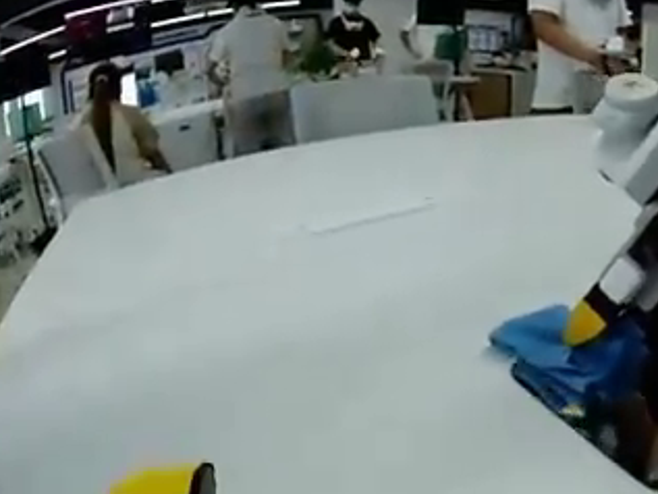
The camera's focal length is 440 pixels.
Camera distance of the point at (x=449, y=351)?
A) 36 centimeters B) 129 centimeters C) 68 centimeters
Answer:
A
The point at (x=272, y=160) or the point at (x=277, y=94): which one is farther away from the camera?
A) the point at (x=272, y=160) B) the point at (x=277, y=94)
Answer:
B
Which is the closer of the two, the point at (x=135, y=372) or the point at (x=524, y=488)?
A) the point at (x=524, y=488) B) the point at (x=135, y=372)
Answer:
A
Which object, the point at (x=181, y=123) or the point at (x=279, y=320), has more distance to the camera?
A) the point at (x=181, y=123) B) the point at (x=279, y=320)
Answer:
A
